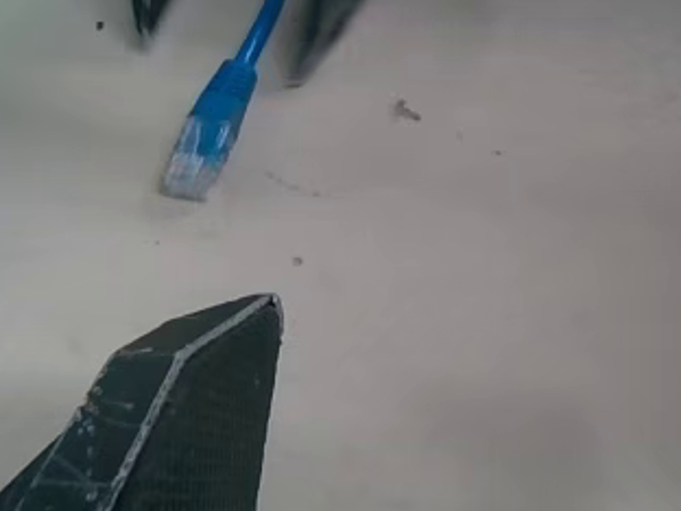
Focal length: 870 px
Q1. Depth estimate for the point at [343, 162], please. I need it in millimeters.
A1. The camera is 209 millimeters from the point at [343, 162].

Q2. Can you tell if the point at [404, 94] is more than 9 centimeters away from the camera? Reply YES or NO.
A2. YES

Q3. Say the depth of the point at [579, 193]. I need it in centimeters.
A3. Looks like 19.7 centimeters.

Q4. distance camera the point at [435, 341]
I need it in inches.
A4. Approximately 7.0 inches.

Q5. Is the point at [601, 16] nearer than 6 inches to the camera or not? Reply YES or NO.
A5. NO

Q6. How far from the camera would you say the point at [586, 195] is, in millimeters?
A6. 197 millimeters, roughly.

